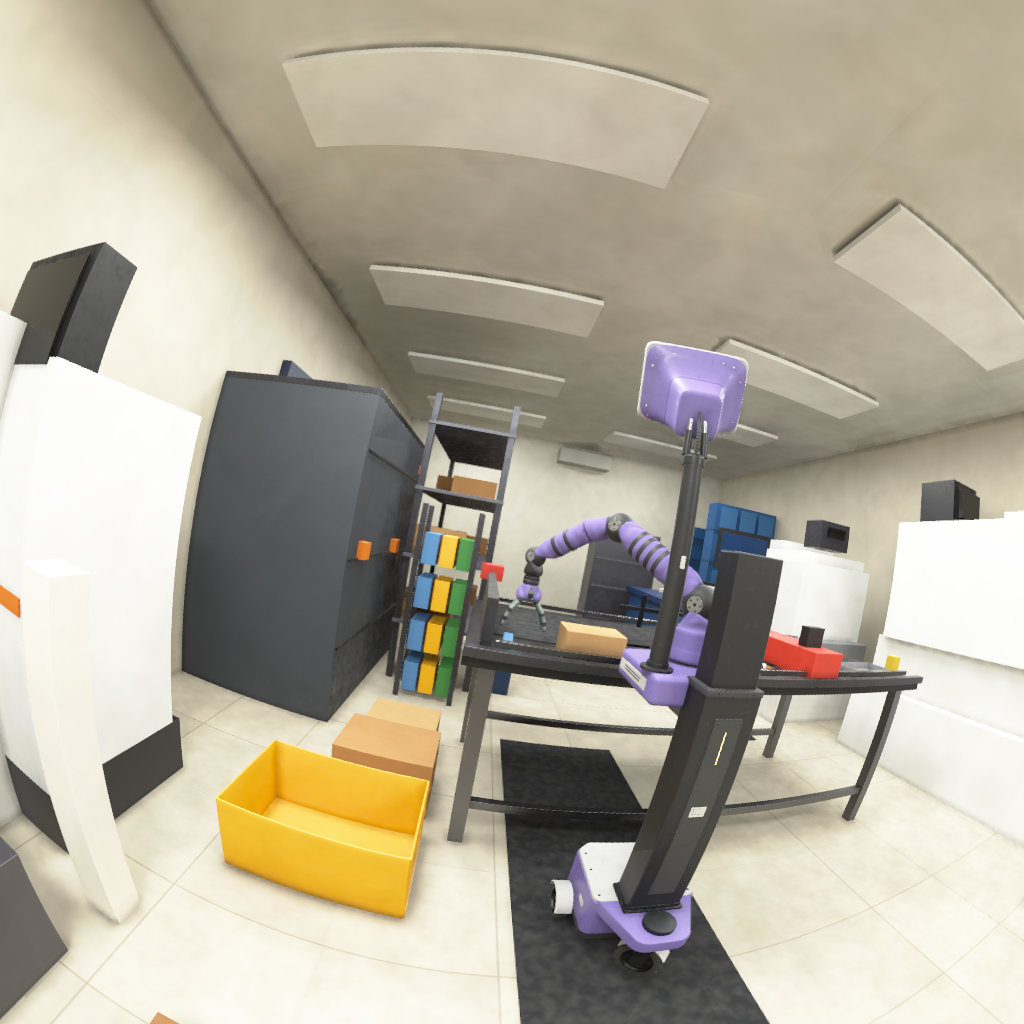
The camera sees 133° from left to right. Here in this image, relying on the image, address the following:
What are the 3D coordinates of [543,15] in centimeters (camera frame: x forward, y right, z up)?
(81.9, 10.8, 170.9)

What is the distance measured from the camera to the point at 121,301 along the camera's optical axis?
2.572ft

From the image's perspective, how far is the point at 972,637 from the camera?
1649 mm

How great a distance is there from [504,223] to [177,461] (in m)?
2.099

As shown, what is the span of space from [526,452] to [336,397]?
568.8 cm

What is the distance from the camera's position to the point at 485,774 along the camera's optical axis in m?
1.997

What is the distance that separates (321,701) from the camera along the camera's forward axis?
215.8 centimetres

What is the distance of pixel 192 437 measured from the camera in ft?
4.197

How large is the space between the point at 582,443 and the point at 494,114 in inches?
247.65

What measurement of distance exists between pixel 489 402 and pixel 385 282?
124.80 inches

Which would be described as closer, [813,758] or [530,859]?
[530,859]

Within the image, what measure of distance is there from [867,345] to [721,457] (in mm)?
4134

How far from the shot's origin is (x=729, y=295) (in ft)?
7.790

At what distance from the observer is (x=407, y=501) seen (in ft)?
11.807

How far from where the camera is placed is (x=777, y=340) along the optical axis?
2702 mm

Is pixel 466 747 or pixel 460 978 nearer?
pixel 460 978

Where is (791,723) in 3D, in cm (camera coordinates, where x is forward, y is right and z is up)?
(308.8, 249.7, -189.0)

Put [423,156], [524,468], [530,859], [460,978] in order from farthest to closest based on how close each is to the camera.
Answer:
[524,468] → [423,156] → [530,859] → [460,978]

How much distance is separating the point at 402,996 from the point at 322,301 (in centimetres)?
420.7

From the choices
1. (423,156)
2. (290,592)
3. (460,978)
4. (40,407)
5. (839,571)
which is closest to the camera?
(40,407)

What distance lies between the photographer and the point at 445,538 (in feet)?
9.503

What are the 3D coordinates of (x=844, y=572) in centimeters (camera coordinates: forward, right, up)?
(328.9, 310.1, -56.4)

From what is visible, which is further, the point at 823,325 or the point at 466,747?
the point at 823,325
